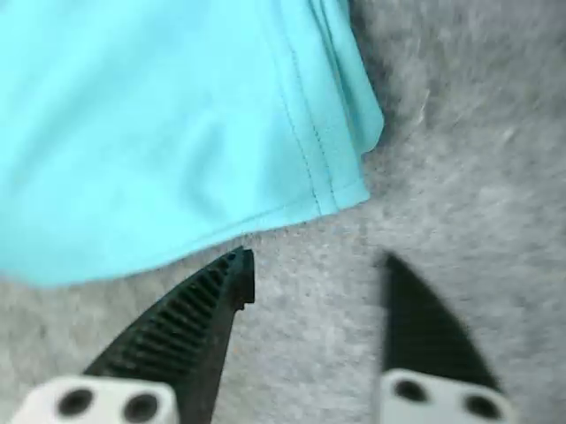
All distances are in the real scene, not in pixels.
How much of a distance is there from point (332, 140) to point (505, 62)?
0.070 metres

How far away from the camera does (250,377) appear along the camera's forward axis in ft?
0.709

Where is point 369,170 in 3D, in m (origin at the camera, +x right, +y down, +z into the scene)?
(0.038, -0.015, 0.169)

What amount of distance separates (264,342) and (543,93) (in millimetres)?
165

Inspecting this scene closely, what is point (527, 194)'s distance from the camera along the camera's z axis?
0.165m

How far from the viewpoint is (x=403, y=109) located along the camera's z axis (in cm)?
16.0

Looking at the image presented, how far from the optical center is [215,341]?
97 mm

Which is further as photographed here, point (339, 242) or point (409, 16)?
point (339, 242)

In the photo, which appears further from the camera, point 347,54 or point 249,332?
point 249,332

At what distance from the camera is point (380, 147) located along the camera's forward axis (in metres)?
0.166

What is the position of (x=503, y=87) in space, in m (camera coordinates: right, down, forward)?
(0.085, -0.045, 0.153)

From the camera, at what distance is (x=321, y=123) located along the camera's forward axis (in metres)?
0.159

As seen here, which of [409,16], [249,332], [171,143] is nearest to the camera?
[409,16]

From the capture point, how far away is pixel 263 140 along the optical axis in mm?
166

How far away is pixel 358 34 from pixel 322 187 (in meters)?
0.060

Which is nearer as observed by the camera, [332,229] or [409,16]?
[409,16]

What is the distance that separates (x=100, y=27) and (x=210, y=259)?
10.8 cm

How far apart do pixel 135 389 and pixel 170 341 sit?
0.053ft

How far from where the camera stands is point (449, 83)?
0.155 metres

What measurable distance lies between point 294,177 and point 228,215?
3.6 centimetres

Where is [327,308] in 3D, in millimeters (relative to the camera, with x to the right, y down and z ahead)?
(24, 50, 195)

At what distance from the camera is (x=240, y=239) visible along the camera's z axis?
187 millimetres

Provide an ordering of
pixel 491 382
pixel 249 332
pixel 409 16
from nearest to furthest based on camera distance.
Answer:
pixel 491 382, pixel 409 16, pixel 249 332
